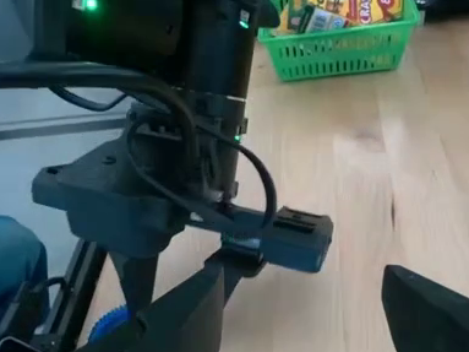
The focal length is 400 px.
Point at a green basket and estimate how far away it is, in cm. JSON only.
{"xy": [353, 50], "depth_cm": 39.3}
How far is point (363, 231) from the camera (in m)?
0.302
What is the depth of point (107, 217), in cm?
18.2
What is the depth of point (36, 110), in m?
1.981
